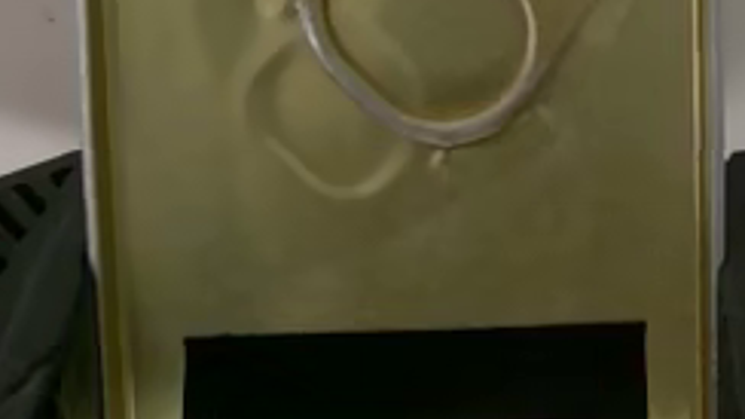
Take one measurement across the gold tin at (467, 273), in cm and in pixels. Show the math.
Physical size ≈ 5.6 cm
Edge pixels: (98, 284), (717, 267)
Size in pixels = sqrt((717 - 98)^2 + (284 - 267)^2) = 619 px
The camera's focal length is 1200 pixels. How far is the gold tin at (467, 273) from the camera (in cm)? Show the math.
Depth = focal length * physical size / size in pixels = 1200 * 5.6 / 619 = 10.9 cm
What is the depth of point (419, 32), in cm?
10.6
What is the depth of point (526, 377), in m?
0.11
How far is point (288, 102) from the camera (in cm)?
10.6
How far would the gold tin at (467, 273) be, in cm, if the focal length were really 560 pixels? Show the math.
Depth = focal length * physical size / size in pixels = 560 * 5.6 / 619 = 5.1 cm
